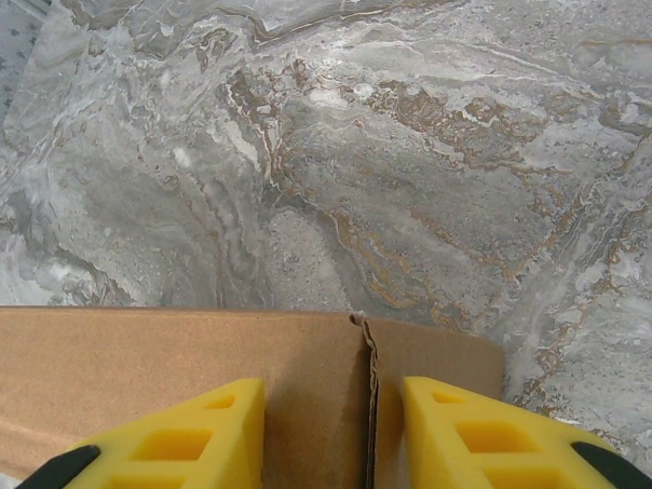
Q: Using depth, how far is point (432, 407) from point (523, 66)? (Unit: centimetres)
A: I'd say 24.8 centimetres.
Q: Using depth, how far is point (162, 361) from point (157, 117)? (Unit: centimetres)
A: I'd say 38.1 centimetres.
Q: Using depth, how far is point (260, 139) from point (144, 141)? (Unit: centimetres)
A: I'd say 16.0 centimetres.
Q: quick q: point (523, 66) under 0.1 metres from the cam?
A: no
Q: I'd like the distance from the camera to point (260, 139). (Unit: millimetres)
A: Estimated at 352 millimetres.
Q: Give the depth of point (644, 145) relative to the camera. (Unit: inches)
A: It's 8.3 inches away.
